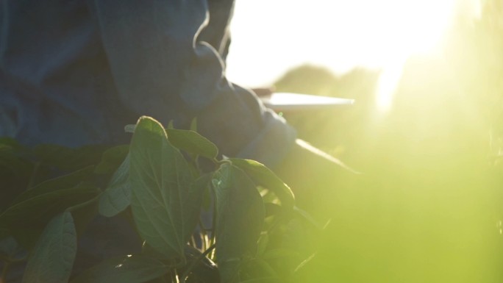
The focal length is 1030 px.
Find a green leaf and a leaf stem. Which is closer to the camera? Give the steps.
Green leaf: pixel (160, 189), depth ~ 70.1 cm
Leaf stem: pixel (84, 203), depth ~ 77.1 cm
Depths: 70.1 < 77.1
Closer: green leaf
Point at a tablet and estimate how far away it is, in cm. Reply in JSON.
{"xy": [303, 102], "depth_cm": 214.0}
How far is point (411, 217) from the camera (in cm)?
62.3
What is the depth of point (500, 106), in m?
0.67
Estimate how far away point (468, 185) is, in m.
0.64
